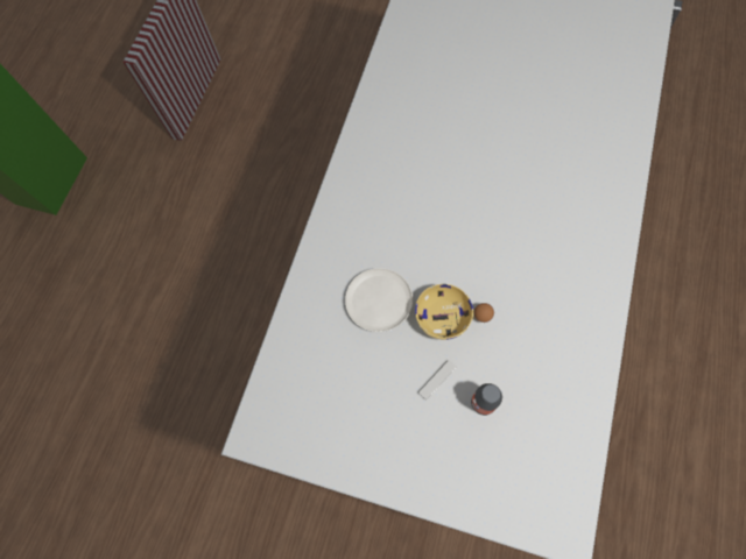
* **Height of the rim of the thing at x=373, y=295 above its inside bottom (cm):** 1
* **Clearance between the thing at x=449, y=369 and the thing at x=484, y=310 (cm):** 10
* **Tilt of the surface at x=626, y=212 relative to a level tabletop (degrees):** 0
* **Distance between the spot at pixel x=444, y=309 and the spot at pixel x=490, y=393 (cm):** 22
